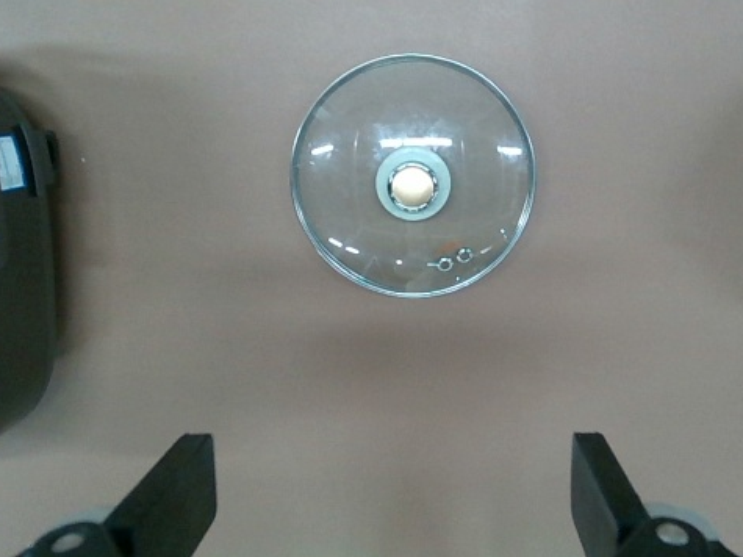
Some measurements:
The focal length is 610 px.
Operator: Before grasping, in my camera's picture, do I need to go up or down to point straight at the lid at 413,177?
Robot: Up
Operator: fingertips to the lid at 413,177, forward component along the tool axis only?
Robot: 16.6 inches
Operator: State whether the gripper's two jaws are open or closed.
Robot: open
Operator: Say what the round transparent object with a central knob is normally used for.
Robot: covering a pot or pan
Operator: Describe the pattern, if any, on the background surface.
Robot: plain, no pattern
